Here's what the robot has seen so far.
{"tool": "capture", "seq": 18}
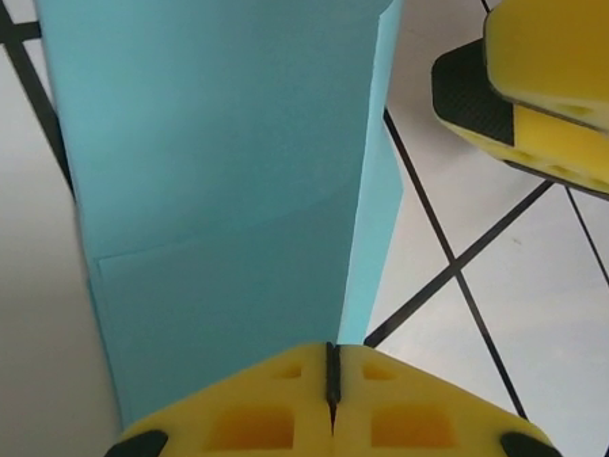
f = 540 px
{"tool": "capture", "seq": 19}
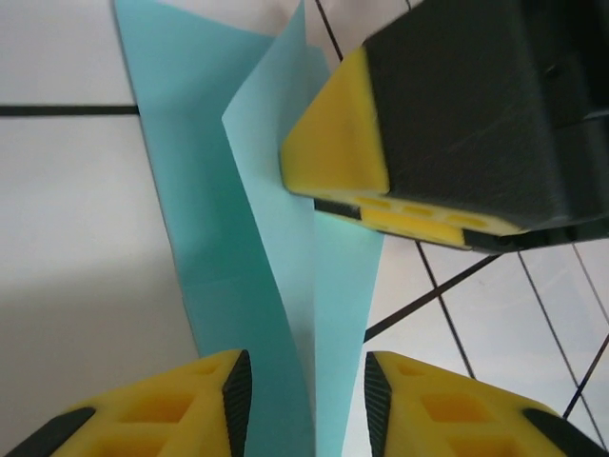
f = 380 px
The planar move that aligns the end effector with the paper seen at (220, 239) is 2.9 cm to the left and 1.5 cm up.
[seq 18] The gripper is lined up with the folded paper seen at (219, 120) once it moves 2.9 cm to the left and 2.5 cm up.
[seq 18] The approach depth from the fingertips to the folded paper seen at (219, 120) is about 5.9 cm.
